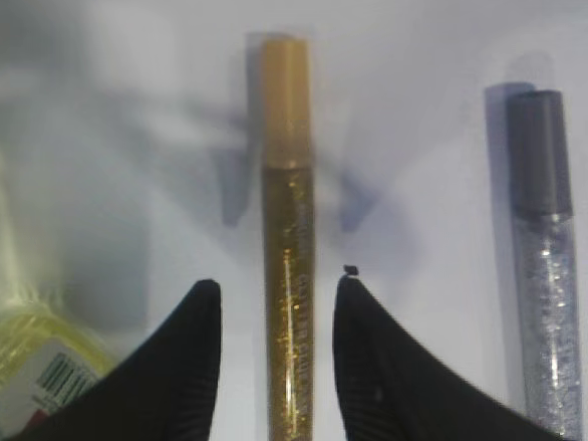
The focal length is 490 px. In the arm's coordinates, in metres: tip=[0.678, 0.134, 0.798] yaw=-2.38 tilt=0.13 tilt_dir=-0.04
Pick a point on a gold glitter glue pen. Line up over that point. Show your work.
Gold glitter glue pen: at (288, 179)
Where the gripper would land: (281, 285)
Error right in the picture ≈ 0.001 m
Error up in the picture ≈ 0.029 m
Picture right, in the arm's axes = (cos(yaw), sin(yaw)) = (cos(-2.38), sin(-2.38)) = (-0.724, -0.690)
Picture up, in the arm's axes = (-sin(yaw), cos(yaw)) = (0.690, -0.724)
Move = error right × picture right + error up × picture up = 0.001 × (-0.724, -0.690) + 0.029 × (0.690, -0.724) = (0.019, -0.022) m
New position = tip + move = (0.678, 0.134) + (0.019, -0.022) = (0.697, 0.112) m
Distance to move = √(0.019² + (-0.022)²) = 0.029 m
Lined up already (within 0.02 m)? 0.029 ≥ 0.02, so no
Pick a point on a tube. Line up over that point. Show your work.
Tube: at (540, 175)
Where the gripper would land: (281, 285)
Error right in the picture ≈ 0.065 m
Error up in the picture ≈ 0.032 m
Picture right, in the arm's axes = (cos(yaw), sin(yaw)) = (cos(-2.38), sin(-2.38)) = (-0.724, -0.690)
Picture up, in the arm's axes = (-sin(yaw), cos(yaw)) = (0.690, -0.724)
Move = error right × picture right + error up × picture up = 0.065 × (-0.724, -0.690) + 0.032 × (0.690, -0.724) = (-0.025, -0.068) m
New position = tip + move = (0.678, 0.134) + (-0.025, -0.068) = (0.653, 0.066) m
Distance to move = √((-0.025)² + (-0.068)²) = 0.072 m
Lined up already (within 0.02 m)? 0.072 ≥ 0.02, so no
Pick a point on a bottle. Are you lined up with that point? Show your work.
Bottle: at (31, 363)
Where the gripper would land: (281, 285)
Error right in the picture ≈ -0.068 m
Error up in the picture ≈ -0.022 m
Picture right, in the arm's axes = (cos(yaw), sin(yaw)) = (cos(-2.38), sin(-2.38)) = (-0.724, -0.690)
Picture up, in the arm's axes = (-sin(yaw), cos(yaw)) = (0.690, -0.724)
Move = error right × picture right + error up × picture up = -0.068 × (-0.724, -0.690) + (-0.022) × (0.690, -0.724) = (0.034, 0.063) m
New position = tip + move = (0.678, 0.134) + (0.034, 0.063) = (0.712, 0.197) m
Distance to move = √(0.034² + 0.063²) = 0.072 m
Lined up (within 0.02 m)? 0.072 ≥ 0.02, so no
